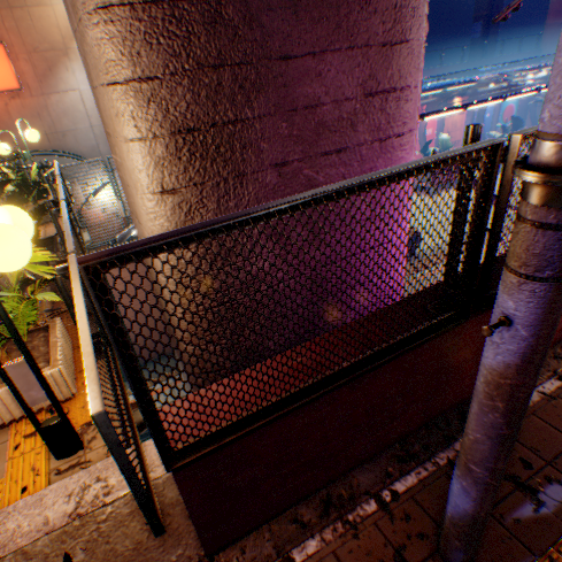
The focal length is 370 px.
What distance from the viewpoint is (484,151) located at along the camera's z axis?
2.07 meters

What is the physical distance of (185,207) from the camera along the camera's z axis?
3073 mm

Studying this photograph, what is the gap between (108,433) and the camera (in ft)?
5.91

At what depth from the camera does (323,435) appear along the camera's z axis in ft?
7.99

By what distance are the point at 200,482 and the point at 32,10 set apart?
19565mm

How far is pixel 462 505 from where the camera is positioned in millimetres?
1965

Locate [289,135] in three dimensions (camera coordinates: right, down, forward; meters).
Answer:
(0.06, -1.27, 3.29)

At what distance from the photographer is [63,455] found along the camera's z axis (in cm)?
293

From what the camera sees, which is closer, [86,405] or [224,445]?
[224,445]

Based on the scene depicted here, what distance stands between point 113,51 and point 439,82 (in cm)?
2266

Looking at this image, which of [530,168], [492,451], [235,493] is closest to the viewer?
[530,168]

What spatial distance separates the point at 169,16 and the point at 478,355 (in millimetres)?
3424

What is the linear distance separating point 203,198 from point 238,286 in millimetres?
945

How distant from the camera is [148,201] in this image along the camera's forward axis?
9.86 ft

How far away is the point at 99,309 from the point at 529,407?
11.6 ft

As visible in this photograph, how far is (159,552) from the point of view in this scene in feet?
7.64

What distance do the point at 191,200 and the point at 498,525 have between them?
3229 millimetres

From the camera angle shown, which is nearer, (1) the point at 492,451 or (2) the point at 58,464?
(1) the point at 492,451

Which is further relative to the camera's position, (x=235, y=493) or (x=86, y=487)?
(x=86, y=487)

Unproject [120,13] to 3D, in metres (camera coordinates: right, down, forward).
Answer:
(-1.05, -1.73, 2.40)

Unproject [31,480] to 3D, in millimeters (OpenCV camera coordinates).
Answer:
(-2000, 1600, 2760)

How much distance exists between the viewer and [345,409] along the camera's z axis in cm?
245

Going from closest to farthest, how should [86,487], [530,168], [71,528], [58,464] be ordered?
[530,168] < [71,528] < [86,487] < [58,464]
